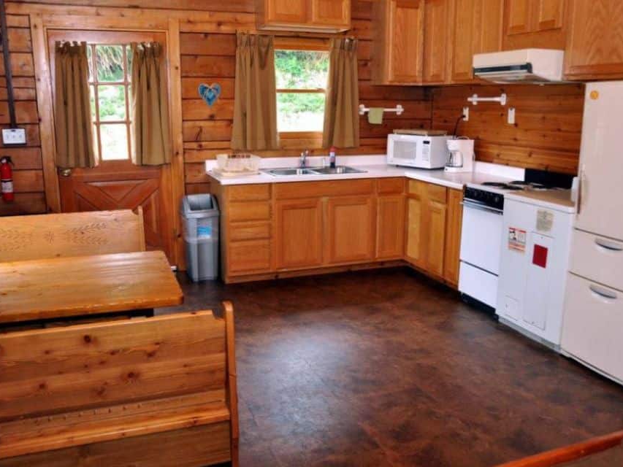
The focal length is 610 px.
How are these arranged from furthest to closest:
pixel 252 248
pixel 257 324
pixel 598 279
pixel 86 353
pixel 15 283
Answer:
pixel 252 248 → pixel 257 324 → pixel 598 279 → pixel 15 283 → pixel 86 353

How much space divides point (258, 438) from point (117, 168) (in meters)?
3.00

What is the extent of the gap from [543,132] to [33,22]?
3.81 m

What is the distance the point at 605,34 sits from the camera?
3.37 m

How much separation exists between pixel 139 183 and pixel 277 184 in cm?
116

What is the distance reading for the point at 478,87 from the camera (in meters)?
5.14

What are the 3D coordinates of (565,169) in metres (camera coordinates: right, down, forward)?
(1.78, -0.45, 4.25)

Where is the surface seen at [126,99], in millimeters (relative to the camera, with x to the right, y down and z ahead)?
(-1473, -1069, 4915)

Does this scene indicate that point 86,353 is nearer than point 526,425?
Yes

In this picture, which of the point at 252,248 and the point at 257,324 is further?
the point at 252,248

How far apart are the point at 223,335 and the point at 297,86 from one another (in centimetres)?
391

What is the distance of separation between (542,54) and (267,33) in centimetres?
231

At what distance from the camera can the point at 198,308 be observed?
4363 millimetres

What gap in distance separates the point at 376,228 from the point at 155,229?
1870 mm

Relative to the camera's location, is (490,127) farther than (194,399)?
Yes

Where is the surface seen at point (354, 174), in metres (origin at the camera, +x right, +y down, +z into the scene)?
(0.36, -0.49, 5.07)

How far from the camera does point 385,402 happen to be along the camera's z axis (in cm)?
305

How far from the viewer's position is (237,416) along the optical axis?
6.14 ft

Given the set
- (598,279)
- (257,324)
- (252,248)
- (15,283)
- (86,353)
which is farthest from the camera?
(252,248)

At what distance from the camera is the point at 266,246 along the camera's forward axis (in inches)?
194

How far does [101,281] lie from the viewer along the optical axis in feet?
8.09

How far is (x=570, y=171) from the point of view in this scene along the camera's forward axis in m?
4.20

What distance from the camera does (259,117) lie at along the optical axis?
514cm
